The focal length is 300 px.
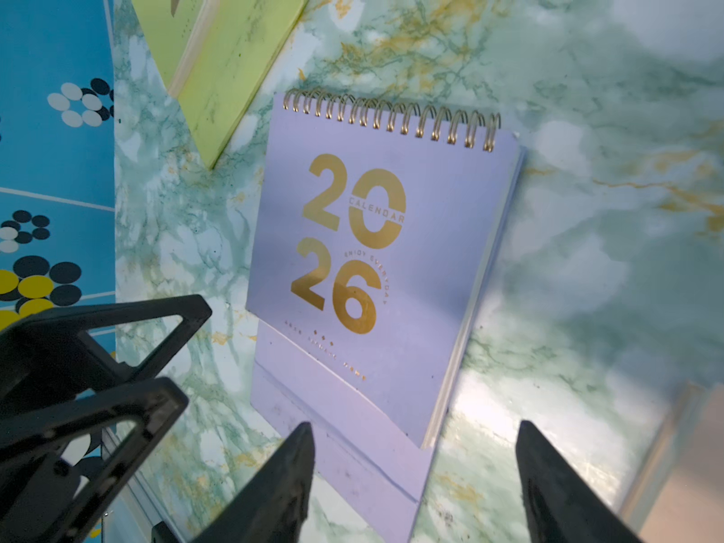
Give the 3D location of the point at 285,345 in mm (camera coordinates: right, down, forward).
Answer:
(-51, 48, 223)

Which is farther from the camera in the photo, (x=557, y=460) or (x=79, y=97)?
(x=79, y=97)

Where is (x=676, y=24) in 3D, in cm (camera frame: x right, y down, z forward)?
(10.4, -7.7, 8.5)

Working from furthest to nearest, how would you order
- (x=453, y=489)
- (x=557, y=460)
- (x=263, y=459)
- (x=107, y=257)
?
(x=107, y=257)
(x=263, y=459)
(x=453, y=489)
(x=557, y=460)

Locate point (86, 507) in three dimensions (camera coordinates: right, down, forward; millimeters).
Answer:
(-94, 76, 123)

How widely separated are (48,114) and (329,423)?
0.492 m

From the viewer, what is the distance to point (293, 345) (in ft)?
0.712

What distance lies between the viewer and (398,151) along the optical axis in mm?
145

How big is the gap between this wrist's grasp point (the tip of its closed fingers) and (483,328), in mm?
61

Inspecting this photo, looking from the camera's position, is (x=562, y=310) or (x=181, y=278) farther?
(x=181, y=278)

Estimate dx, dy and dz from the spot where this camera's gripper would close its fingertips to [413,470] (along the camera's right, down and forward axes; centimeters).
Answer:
(1.3, 4.9, 6.4)

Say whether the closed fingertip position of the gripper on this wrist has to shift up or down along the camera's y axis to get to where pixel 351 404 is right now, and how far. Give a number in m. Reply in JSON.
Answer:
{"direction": "down", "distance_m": 0.025}

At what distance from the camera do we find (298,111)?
0.186 m

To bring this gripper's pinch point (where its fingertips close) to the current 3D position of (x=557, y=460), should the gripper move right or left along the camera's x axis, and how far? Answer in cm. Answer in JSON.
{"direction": "right", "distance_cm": 3.4}

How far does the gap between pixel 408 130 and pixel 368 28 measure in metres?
0.068

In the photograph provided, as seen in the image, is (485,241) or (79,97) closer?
(485,241)

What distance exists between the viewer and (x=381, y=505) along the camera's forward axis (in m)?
0.176

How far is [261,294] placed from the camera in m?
0.219

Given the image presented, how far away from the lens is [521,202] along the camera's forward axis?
11.9cm

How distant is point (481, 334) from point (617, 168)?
0.081 metres

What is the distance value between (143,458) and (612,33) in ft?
0.746

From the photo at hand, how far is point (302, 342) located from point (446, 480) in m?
0.108

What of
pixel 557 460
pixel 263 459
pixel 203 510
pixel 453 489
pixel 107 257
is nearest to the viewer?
pixel 557 460

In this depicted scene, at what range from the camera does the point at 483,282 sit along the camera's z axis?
132 mm

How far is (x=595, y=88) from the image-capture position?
0.100 metres

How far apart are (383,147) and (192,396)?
12.17 inches

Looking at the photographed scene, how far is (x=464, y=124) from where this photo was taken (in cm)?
12.5
